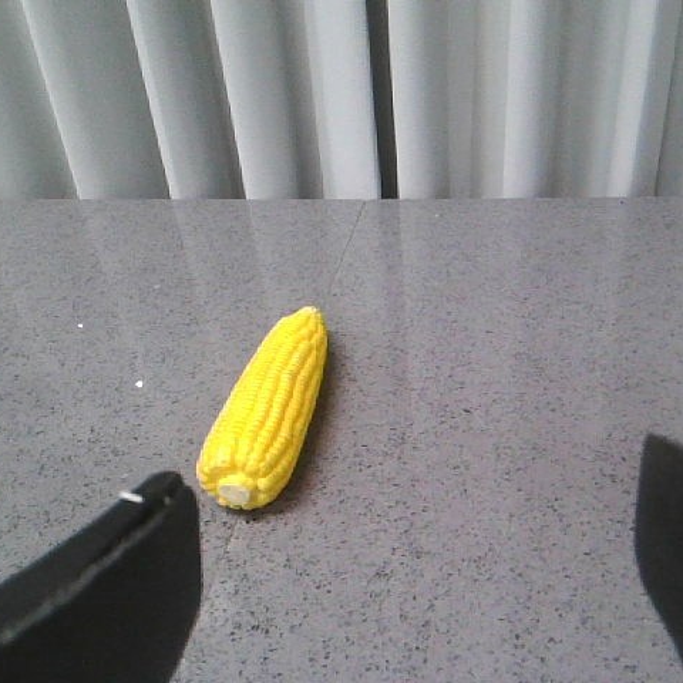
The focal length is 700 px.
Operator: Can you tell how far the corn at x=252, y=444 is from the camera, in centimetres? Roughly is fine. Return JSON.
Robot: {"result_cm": 37}
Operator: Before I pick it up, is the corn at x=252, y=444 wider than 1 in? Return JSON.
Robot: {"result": true}
